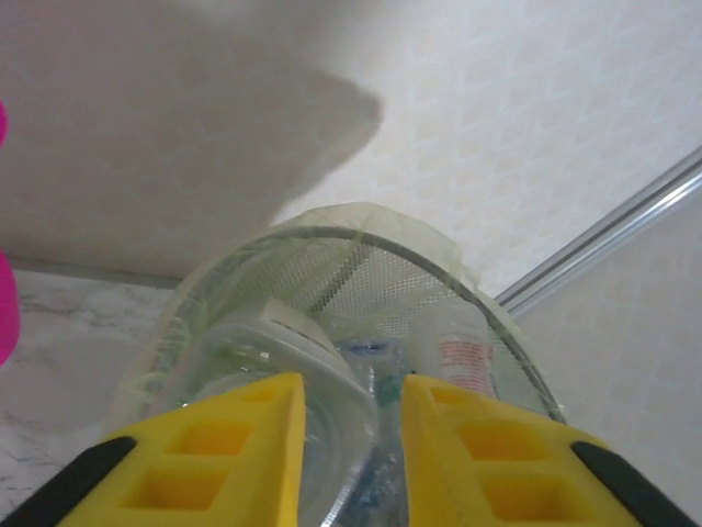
1. Am I right that the spot at pixel <219, 438> is closer to the camera than the spot at pixel <292, 239>, or not?
Yes.
2. Am I right that the spot at pixel <314, 259> is closer to the camera than the spot at pixel <201, 244>, or not?
Yes.
3. Am I right that the spot at pixel <156, 374> is closer to the camera than the spot at pixel <688, 262>, or not?
Yes.
4. Camera distance of the spot at pixel <31, 226>?
~419mm.
5. how far away is the spot at pixel <688, 262> from the spot at pixel <219, 438>
~723mm.
6. Can you measure the spot at pixel <31, 226> to the spot at pixel <314, 259>?
~315mm.
